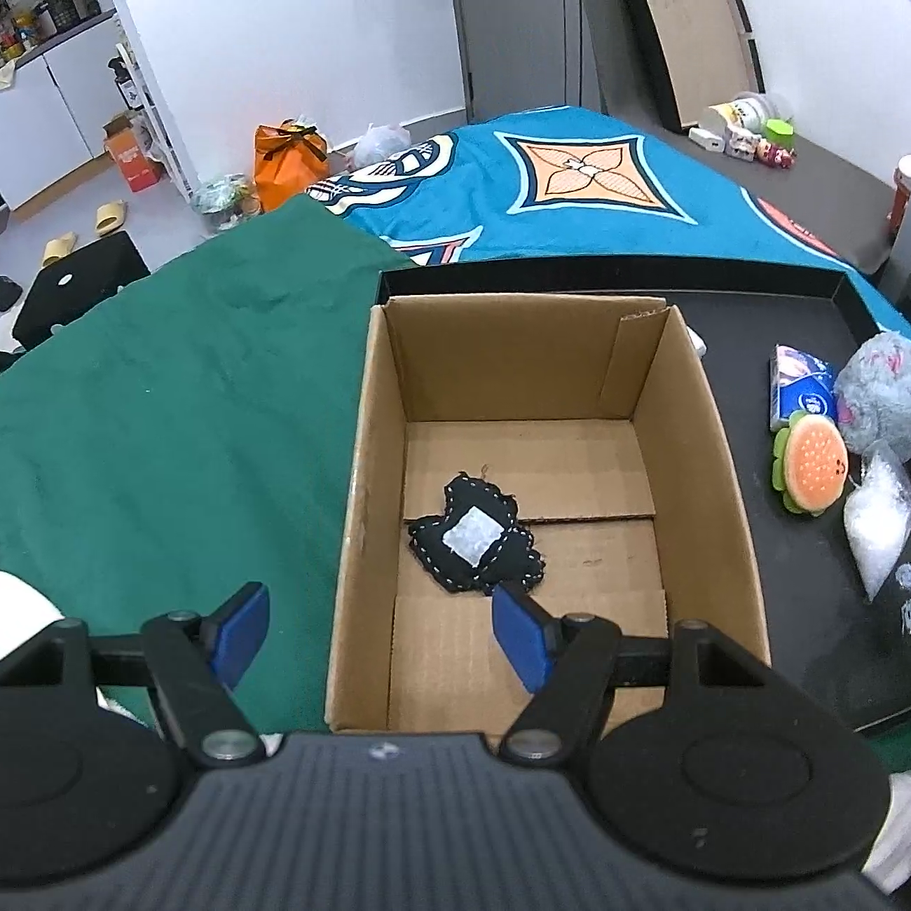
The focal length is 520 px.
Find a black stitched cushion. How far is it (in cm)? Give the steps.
Location: (478, 544)
Edge pixels: (441, 584), (517, 509)
Span in pixels = sqrt((517 - 441)**2 + (584 - 509)**2) = 107 px
Real span ~ 5.3 cm
Depth = focal length * real span / span in pixels = 520 * 5.3 / 107 = 25.8 cm
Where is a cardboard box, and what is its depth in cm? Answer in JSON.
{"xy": [734, 491], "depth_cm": 16.5}
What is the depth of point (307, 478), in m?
0.32
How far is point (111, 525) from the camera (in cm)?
33.3
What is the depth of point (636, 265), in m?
0.33
